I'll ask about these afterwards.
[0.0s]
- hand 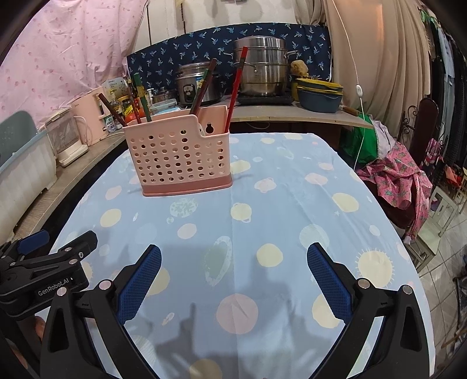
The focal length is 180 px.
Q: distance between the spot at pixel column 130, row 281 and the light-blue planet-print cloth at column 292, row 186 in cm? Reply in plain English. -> Straight-line distance, the spot at pixel column 130, row 281 to the light-blue planet-print cloth at column 292, row 186: 31.2 cm.
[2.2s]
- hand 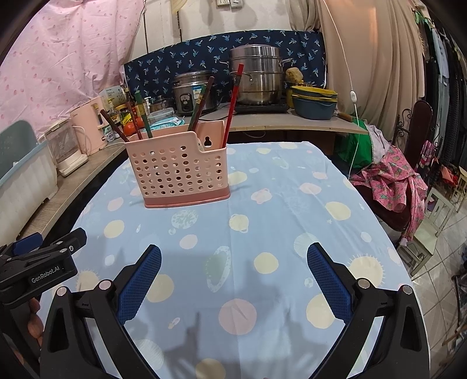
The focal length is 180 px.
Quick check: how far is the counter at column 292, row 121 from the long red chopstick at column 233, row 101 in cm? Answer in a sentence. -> In the real scene, the counter at column 292, row 121 and the long red chopstick at column 233, row 101 are separated by 55.4 cm, point to point.
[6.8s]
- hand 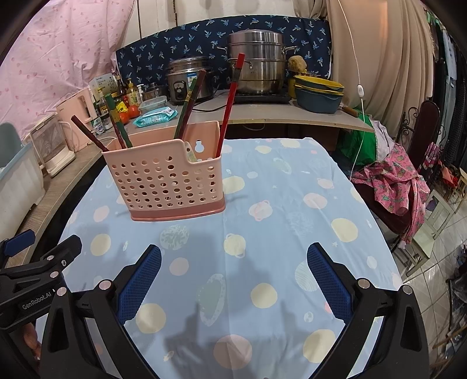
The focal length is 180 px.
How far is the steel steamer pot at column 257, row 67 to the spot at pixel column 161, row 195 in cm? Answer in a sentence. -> The actual distance between the steel steamer pot at column 257, row 67 and the spot at pixel column 161, row 195 is close to 70.3 cm.
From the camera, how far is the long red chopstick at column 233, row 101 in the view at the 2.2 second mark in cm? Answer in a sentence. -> From where the picture was taken, the long red chopstick at column 233, row 101 in the view at the 2.2 second mark is about 26.5 cm away.
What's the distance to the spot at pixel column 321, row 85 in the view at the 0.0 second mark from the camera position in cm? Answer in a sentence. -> The distance between the lens and the spot at pixel column 321, row 85 in the view at the 0.0 second mark is 60.3 cm.
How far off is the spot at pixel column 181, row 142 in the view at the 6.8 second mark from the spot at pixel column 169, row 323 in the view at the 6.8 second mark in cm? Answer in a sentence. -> The spot at pixel column 181, row 142 in the view at the 6.8 second mark lies at a distance from the spot at pixel column 169, row 323 in the view at the 6.8 second mark of about 24.1 cm.
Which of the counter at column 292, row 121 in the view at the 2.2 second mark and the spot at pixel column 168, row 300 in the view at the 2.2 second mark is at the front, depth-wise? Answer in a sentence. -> Measured from the camera, the closer of the counter at column 292, row 121 in the view at the 2.2 second mark and the spot at pixel column 168, row 300 in the view at the 2.2 second mark is the spot at pixel column 168, row 300 in the view at the 2.2 second mark.
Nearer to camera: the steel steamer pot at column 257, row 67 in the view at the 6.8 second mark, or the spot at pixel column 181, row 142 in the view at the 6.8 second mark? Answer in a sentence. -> Between the steel steamer pot at column 257, row 67 in the view at the 6.8 second mark and the spot at pixel column 181, row 142 in the view at the 6.8 second mark, the lens is nearest to the spot at pixel column 181, row 142 in the view at the 6.8 second mark.
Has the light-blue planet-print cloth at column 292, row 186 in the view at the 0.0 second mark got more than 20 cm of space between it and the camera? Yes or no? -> yes
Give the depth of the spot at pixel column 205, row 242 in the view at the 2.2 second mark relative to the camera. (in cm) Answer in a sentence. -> Relative to the camera, the spot at pixel column 205, row 242 in the view at the 2.2 second mark sits at a depth of 27.8 cm.
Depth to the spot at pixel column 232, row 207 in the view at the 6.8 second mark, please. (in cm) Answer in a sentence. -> The distance between the lens and the spot at pixel column 232, row 207 in the view at the 6.8 second mark is 32.7 cm.
